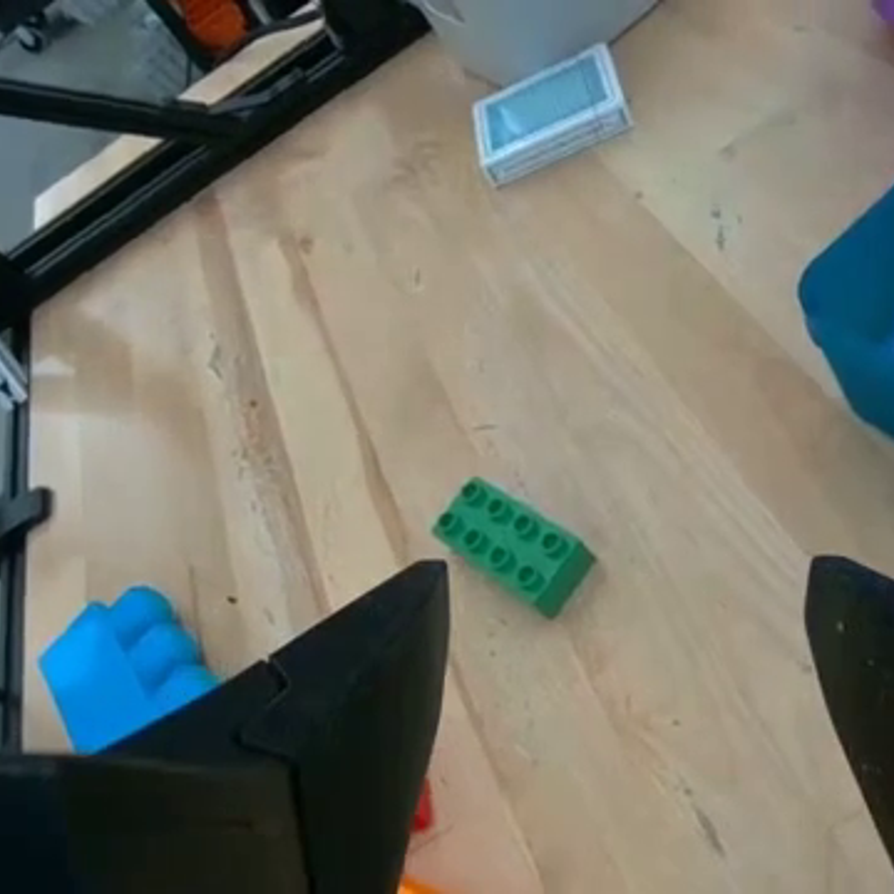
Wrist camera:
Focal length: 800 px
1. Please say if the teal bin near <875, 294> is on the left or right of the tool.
Right.
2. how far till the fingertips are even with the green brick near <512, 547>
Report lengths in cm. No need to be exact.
Around 19 cm.
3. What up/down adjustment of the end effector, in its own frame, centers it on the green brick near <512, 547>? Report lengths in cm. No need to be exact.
9 cm down.
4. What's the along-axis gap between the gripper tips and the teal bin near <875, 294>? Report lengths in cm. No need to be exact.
Around 20 cm.
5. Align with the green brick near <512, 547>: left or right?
Left.
